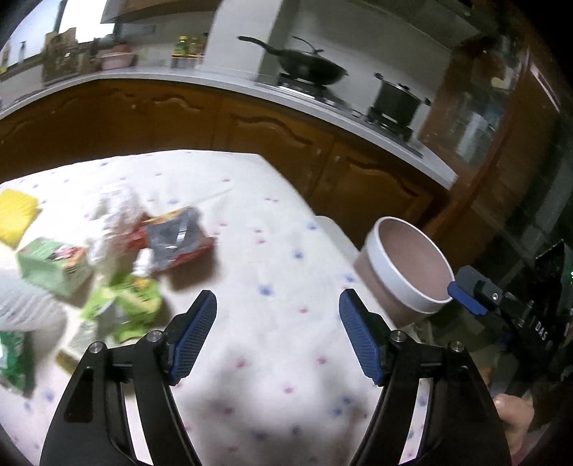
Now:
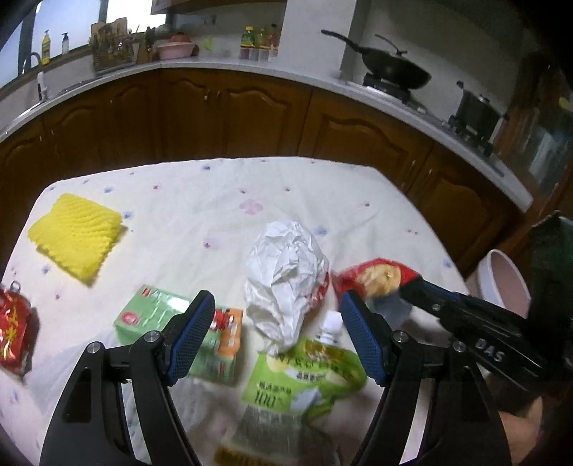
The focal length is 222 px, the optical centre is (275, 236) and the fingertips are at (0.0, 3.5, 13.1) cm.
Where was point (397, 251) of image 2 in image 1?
[245, 216]
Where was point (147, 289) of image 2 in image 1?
[39, 238]
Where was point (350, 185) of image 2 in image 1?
[217, 167]
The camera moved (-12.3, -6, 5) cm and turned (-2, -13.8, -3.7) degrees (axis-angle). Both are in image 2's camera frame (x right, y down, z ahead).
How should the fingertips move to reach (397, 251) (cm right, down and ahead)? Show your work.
Same point in image 1: (245, 216)
Lens distortion: too large to triangulate
Estimated depth ~ 25.7 cm
Right of the camera ~ 15.8 cm
Down from the camera ~ 2.1 cm
Offset = (right, down, depth) - fingertips = (15.8, 2.1, 25.7) - (0.0, 3.5, 13.1) = (15.8, -1.4, 12.6) cm
Would closing now pinch that exact spot? no
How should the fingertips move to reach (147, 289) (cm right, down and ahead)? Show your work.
Same point in image 1: (39, 238)
Lens distortion: too large to triangulate
Estimated depth ~ 14.6 cm
Right of the camera ~ -9.8 cm
Down from the camera ~ 4.1 cm
Offset = (right, down, depth) - fingertips = (-9.8, 4.1, 14.6) - (0.0, 3.5, 13.1) = (-9.8, 0.6, 1.5) cm
Would closing now pinch that exact spot? no
